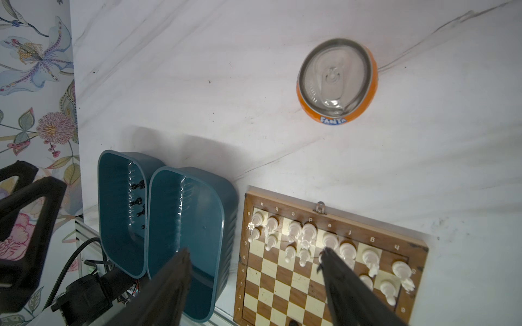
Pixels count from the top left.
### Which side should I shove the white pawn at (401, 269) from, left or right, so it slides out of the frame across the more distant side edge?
right

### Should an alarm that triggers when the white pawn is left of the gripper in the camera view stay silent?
yes

